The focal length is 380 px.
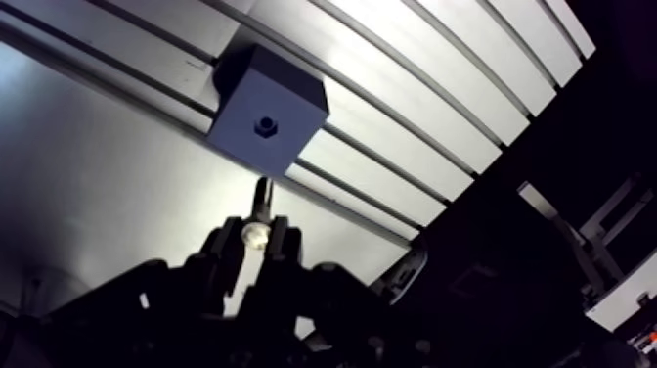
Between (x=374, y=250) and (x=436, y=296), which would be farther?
(x=436, y=296)

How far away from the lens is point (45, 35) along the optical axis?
279mm

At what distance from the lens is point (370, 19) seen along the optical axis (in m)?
0.311

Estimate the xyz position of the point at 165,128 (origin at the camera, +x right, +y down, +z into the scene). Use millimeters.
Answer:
(-160, -66, 351)

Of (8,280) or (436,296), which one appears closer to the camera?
(8,280)

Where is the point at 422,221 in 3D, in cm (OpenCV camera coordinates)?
(12.5, 3.5, 46.7)

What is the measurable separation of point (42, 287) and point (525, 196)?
1.963 metres

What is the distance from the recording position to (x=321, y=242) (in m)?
0.463

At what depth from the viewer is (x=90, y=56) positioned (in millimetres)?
303

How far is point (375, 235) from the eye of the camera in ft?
1.507

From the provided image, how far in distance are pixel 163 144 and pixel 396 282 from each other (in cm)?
35.2

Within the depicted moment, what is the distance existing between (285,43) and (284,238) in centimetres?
23.8

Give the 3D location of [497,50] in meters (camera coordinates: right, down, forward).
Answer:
(0.175, -0.146, 0.332)

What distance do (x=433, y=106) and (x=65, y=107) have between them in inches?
15.33

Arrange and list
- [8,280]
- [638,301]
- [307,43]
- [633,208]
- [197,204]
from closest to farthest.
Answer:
[307,43] → [197,204] → [8,280] → [638,301] → [633,208]

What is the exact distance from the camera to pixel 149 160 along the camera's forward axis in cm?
37.0

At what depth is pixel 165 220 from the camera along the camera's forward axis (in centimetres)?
42.1

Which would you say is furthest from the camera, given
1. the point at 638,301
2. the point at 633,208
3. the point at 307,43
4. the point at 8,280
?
the point at 633,208

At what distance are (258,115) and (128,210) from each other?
0.768ft

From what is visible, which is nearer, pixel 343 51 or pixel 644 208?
pixel 343 51

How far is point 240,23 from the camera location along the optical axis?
304 millimetres

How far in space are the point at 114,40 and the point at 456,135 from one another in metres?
0.369

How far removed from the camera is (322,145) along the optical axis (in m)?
0.389
